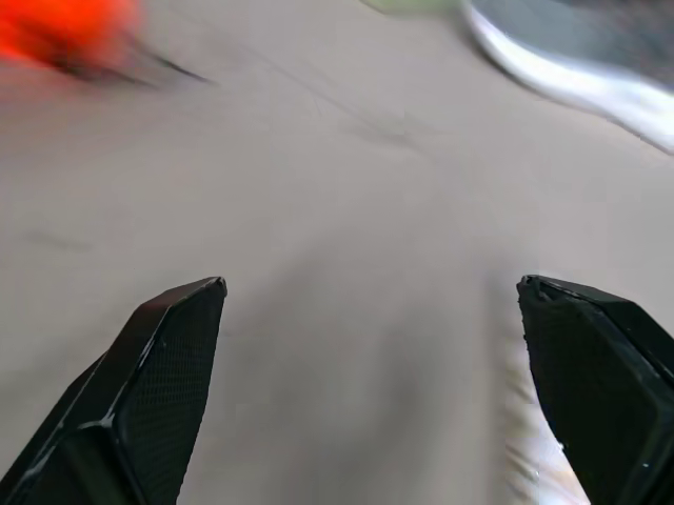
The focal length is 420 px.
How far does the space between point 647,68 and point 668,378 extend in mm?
405

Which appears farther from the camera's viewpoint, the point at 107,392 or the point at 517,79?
the point at 517,79

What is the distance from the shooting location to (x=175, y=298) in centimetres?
8.2

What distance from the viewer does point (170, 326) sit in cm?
7.1

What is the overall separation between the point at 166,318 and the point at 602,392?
7.5 centimetres

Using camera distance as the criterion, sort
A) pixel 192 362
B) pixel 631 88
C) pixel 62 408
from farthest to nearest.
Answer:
pixel 631 88
pixel 192 362
pixel 62 408

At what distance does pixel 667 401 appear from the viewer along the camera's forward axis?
0.057 m

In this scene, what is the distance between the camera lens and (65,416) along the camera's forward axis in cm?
5.8

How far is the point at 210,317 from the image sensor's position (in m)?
0.093

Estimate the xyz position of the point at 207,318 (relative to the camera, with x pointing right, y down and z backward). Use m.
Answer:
(-0.027, 0.015, -0.091)

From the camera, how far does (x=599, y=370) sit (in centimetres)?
6.9

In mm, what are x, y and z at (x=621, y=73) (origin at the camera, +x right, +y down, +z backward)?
(256, -157, -359)

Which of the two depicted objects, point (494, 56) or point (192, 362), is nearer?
point (192, 362)

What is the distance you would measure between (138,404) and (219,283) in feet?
0.140

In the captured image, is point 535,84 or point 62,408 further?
point 535,84

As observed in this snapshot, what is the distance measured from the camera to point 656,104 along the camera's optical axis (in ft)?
1.177

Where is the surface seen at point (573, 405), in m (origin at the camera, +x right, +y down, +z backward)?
(0.045, 0.029, -0.076)

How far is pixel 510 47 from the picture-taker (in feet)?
1.244

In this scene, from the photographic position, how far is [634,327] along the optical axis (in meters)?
0.068

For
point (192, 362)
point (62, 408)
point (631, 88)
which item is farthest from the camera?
point (631, 88)

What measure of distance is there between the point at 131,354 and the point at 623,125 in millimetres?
465

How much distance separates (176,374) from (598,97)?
44.2 cm
